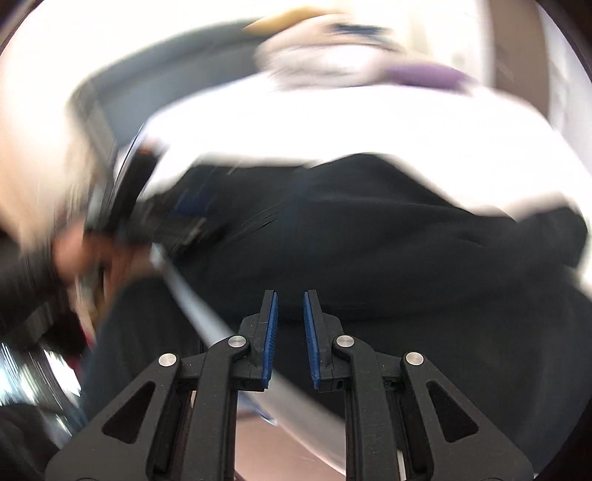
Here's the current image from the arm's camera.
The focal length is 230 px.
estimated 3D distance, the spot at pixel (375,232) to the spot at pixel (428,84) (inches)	45.7
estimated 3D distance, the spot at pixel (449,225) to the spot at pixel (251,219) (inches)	10.9
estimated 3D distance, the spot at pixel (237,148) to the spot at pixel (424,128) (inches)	22.9
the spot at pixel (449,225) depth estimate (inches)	9.3
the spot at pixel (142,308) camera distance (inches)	11.6
